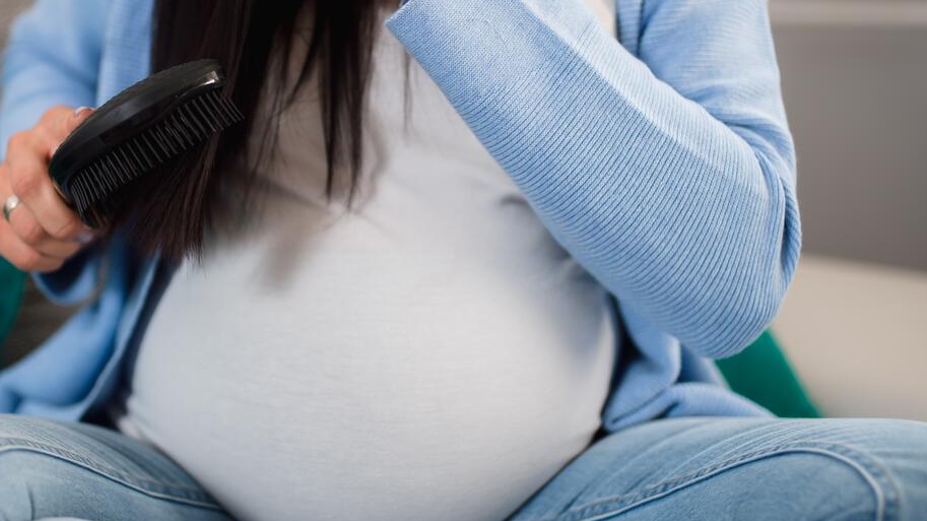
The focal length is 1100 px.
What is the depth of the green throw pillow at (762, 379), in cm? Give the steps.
Edges: (765, 331), (818, 417)
Physical span ~ 8.4 cm
Apparent span = sqrt((818 - 765)**2 + (417 - 331)**2) = 101 px
Distance from the camera = focal length * physical span / apparent span = 1100 * 8.4 / 101 = 91.5 cm
